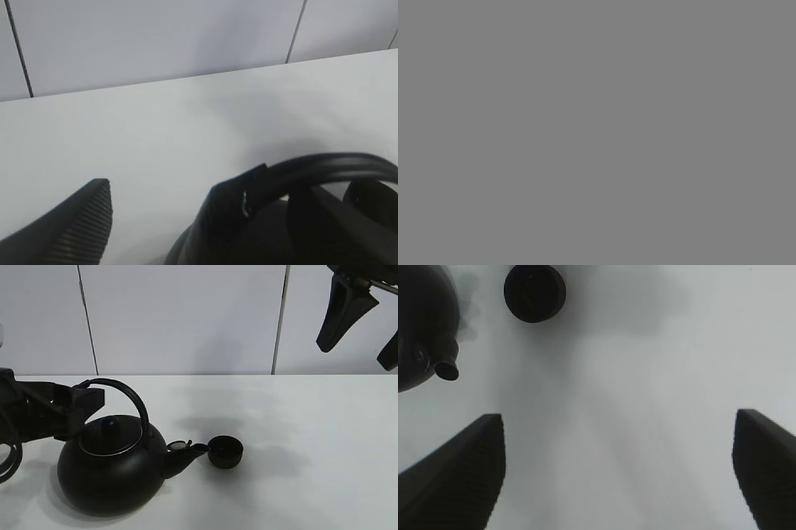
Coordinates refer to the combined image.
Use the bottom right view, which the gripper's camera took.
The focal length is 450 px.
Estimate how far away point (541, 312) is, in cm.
32.7
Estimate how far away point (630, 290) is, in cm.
32.8
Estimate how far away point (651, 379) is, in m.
0.33
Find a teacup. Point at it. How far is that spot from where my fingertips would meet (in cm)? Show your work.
Where the fingertips would meet: at (625, 469), depth: about 12.0 cm
Teacup: at (535, 291), depth: about 32.7 cm
Ahead = object depth - fingertip depth = 32.7 - 12.0 = 20.7 cm
Right of the fingertips: about -5.7 cm
Down from the fingertips: about -7.5 cm
Straight-line distance = sqrt(ahead^2 + right^2 + down^2) = sqrt(20.7^2 + (-5.7)^2 + (-7.5)^2) = 22.7 cm
